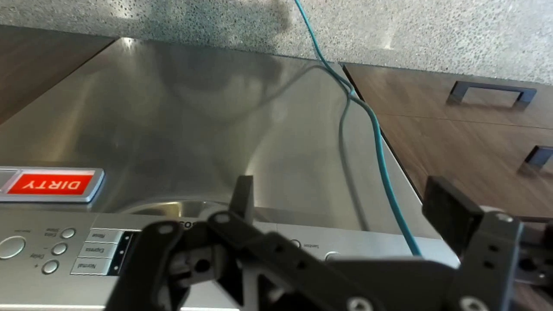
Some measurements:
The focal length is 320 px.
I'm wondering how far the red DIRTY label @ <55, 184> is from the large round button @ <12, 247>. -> 3.6 inches or so.
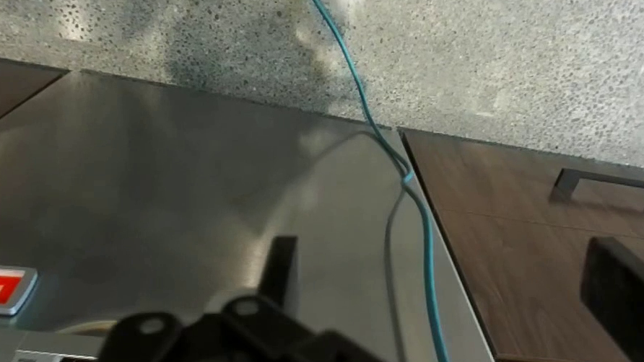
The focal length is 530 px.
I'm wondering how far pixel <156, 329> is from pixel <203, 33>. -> 37.6 inches or so.
